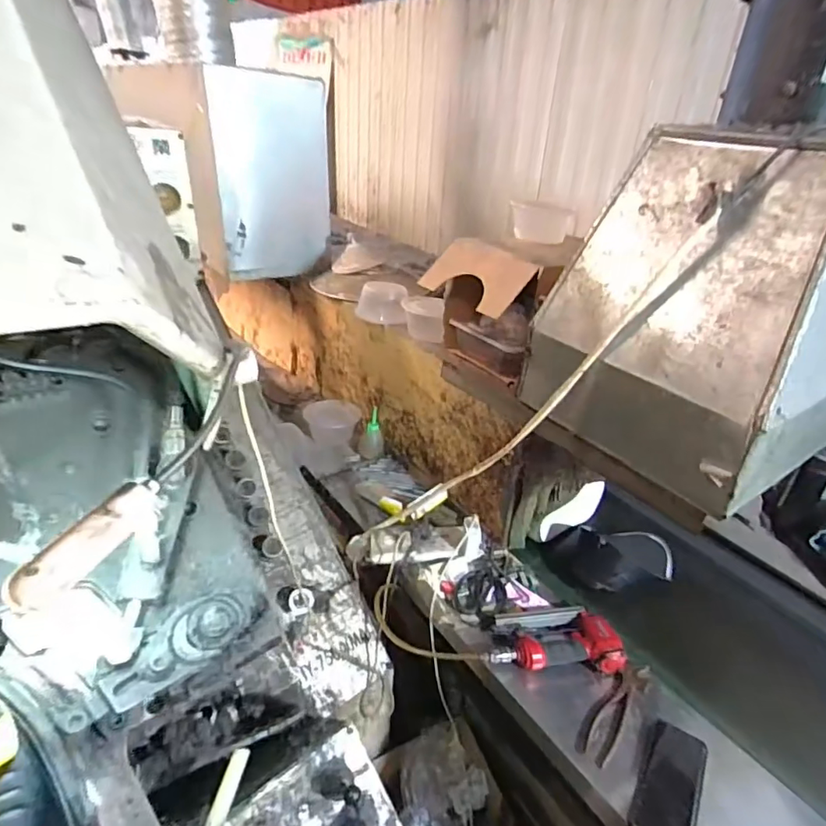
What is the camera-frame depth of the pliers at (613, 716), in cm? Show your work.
Opposite edges: (646, 666), (585, 755)
Actual span across the line of sight ≈ 14.6 cm
Span in pixels = √((646 − 585)² + (755 − 666)²) = 108 px
Focal length ≈ 520 px
Distance from the camera = focal length × actual span ÷ span in pixels = 520 × 14.6 ÷ 108 = 70.3 cm
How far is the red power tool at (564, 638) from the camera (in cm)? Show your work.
Opposite edges: (485, 653), (628, 660)
Actual span across the line of sight ≈ 21.6 cm
Span in pixels = √((628 − 485)² + (660 − 653)²) = 143 px
Distance from the camera = focal length × actual span ÷ span in pixels = 520 × 21.6 ÷ 143 = 78.5 cm
